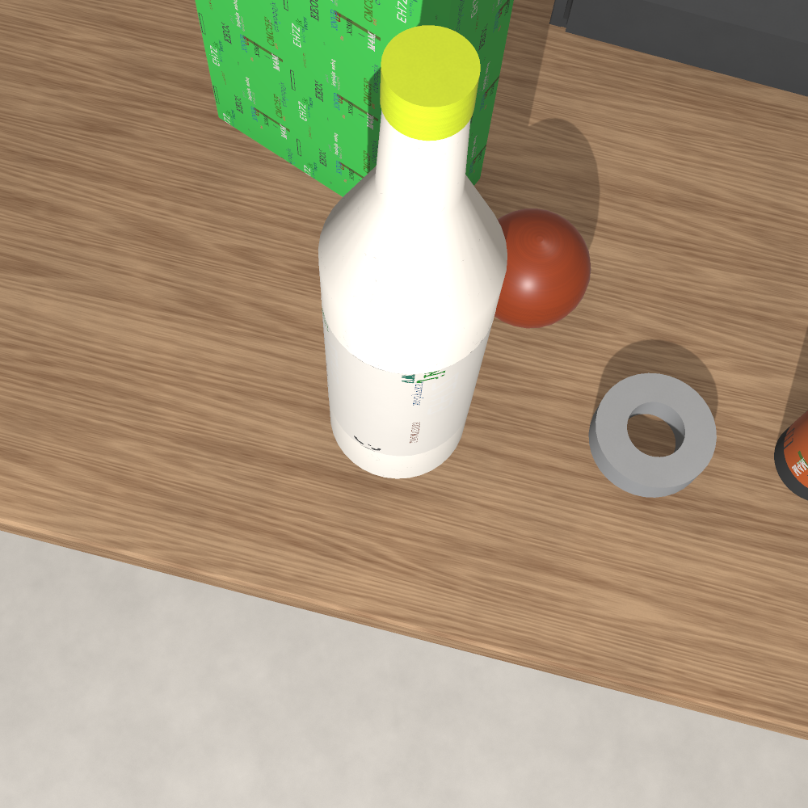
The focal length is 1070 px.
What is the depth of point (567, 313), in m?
0.593
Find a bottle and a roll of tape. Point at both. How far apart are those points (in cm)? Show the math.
Bottle: pixel (411, 267), depth: about 39.1 cm
Roll of tape: pixel (666, 406), depth: about 59.3 cm
Difference in the image plane: about 15.1 cm
Depth difference = 59.3 - 39.1 = 20.2 cm
Straight-line distance = sqrt(difference in the image plane^2 + depth difference^2) = sqrt(15.1^2 + 20.2^2) = 25.2 cm
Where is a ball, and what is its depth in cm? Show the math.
Position in the image: (541, 268)
Opposite edges: (541, 326), (544, 210)
Size in the image = sqrt((544 - 541)^2 + (326 - 210)^2) = 116 px
Actual size: about 6.3 cm
Depth = focal length * actual size / size in the image = 1070 * 6.3 / 116 = 58.1 cm
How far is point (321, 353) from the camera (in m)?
0.615
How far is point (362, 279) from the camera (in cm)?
40.4
